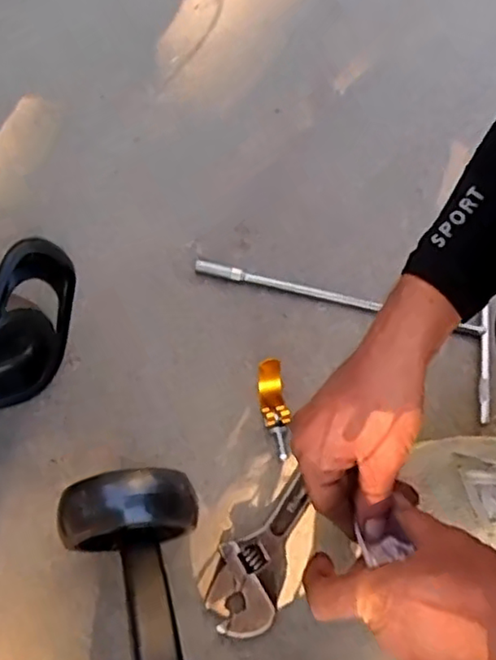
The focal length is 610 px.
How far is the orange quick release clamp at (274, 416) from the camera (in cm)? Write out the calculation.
Opposite edges: (264, 360), (284, 460)
Real size ≈ 9.2 cm
Apparent size = √((284 - 264)² + (460 - 360)²) = 102 px
Distance = focal length × real size / apparent size = 610 × 9.2 / 102 = 55.0 cm
